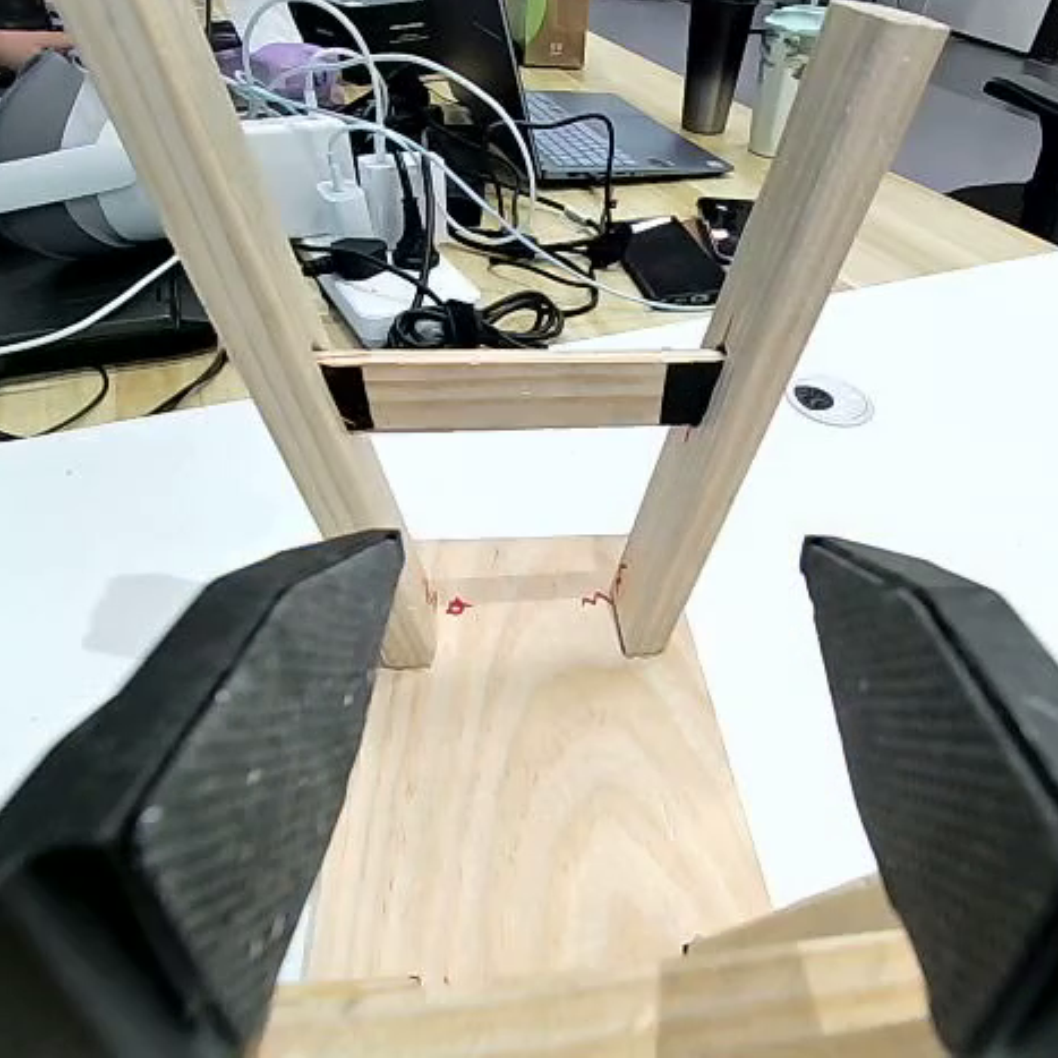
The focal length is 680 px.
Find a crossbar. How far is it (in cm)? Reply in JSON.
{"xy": [519, 388], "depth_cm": 21.2}
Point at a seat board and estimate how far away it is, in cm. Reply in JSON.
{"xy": [529, 812], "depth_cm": 24.9}
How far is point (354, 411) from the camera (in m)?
0.21
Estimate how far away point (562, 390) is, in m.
0.21
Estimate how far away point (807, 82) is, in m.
0.17
